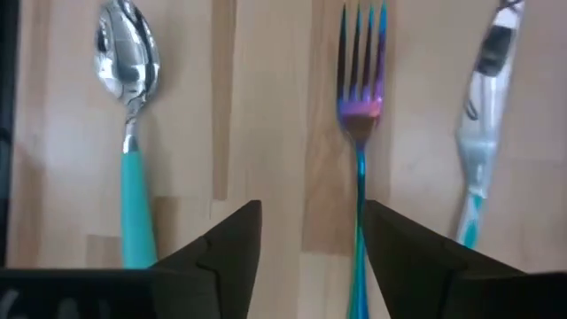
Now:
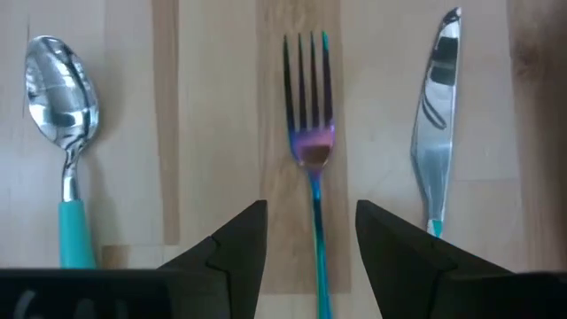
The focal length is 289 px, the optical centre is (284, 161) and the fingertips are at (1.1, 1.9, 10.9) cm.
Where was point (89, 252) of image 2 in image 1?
[144, 202]
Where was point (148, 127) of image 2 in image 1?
[204, 88]
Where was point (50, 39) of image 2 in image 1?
[123, 1]
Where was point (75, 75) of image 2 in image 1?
[142, 34]
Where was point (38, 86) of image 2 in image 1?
[108, 40]
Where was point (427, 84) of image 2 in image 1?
[474, 74]
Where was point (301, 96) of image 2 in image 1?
[353, 66]
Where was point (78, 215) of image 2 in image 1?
[137, 167]
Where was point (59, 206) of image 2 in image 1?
[121, 156]
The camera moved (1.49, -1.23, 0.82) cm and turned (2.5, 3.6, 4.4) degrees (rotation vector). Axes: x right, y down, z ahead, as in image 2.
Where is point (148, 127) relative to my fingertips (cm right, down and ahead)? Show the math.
In image 1: (204, 88)
Lens distortion: small
Without the rotation = (204, 88) rotated by (-2.5, -3.6, -4.4) degrees = (180, 107)
Disparity in x = 180 - 148 = 32 px
Pixels from centre = 180 - 284 = -104 px
Depth = (focal length · move right - pixels from centre · move ahead) / disparity = (289 · 1.49 - (-104) · 0.82) / 32 = (430.61 - (-85.28)) / 32 = 515.89 / 32 = 16.1 cm
Right of the camera = (x - centre x) · depth / focal length = (148 - 284) · 16.1 / 289 = -7.6 cm
Down from the camera = (y - centre y) · depth / focal length = (127 - 161) · 16.1 / 289 = -1.9 cm
From the fingertips = (right, down, depth) - fingertips = (-7.6, -1.9, 16.1) - (1.1, 1.9, 10.9) = (-8.7, -3.8, 5.2) cm
Between the fingers? no
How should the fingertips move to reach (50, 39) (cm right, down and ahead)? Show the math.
In image 1: (123, 1)
Lens distortion: small
Without the rotation = (123, 1) rotated by (-2.5, -3.6, -4.4) degrees = (91, 25)
Disparity in x = 91 - 50 = 41 px
Pixels from centre = 91 - 284 = -193 px
Depth = (focal length · move right - pixels from centre · move ahead) / disparity = (289 · 1.49 - (-193) · 0.82) / 41 = (430.61 - (-158.26)) / 41 = 588.87 / 41 = 14.4 cm
Right of the camera ≈ -11.8 cm
Down from the camera ≈ -6.2 cm
From the fingertips = (right, down, depth) - fingertips = (-11.8, -6.2, 14.4) - (1.1, 1.9, 10.9) = (-12.9, -8.1, 3.5) cm
Between the fingers? no
